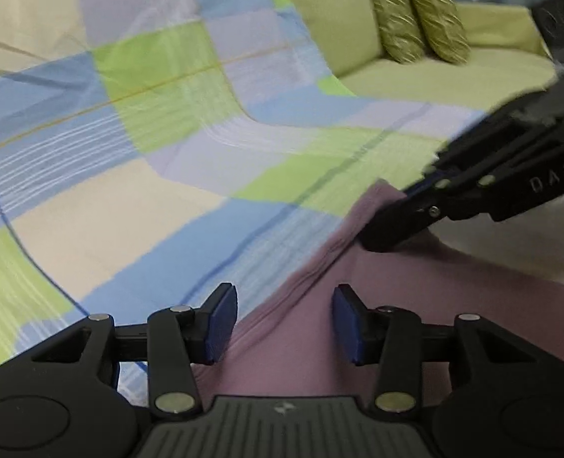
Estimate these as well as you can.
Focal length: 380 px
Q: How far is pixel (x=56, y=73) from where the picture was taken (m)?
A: 0.328 metres
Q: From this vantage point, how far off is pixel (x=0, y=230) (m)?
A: 0.285 metres
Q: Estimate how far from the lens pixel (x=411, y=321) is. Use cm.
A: 9.1 centimetres
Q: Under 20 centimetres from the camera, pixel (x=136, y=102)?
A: No
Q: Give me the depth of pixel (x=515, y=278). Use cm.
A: 18.8 centimetres
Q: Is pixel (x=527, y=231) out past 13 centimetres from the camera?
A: Yes
